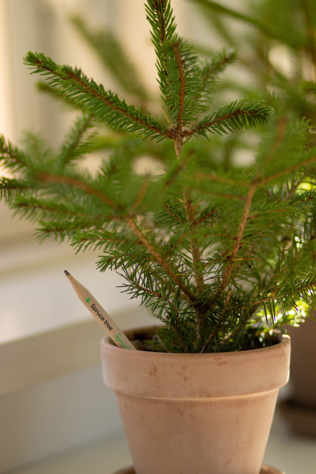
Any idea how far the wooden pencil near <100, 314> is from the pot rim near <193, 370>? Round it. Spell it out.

Seven centimetres

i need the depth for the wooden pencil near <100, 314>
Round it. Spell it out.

Forty-one centimetres

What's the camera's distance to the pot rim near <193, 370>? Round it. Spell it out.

Thirty-eight centimetres

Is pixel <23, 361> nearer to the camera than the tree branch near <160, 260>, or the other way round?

The tree branch near <160, 260>

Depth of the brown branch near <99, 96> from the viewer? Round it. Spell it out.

Thirty-six centimetres

